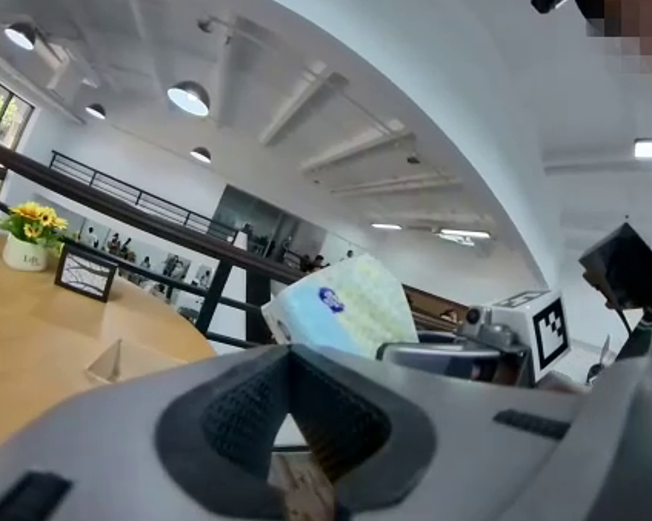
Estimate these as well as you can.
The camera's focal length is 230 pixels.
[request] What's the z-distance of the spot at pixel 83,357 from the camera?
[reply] Roughly 238mm.
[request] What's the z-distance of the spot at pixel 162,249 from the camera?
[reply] Roughly 4568mm.
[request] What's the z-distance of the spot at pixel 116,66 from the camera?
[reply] Roughly 2277mm.
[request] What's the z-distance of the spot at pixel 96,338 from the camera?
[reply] Roughly 290mm.
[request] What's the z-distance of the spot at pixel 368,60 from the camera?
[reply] Roughly 866mm.
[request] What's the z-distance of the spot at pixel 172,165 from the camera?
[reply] Roughly 4381mm.
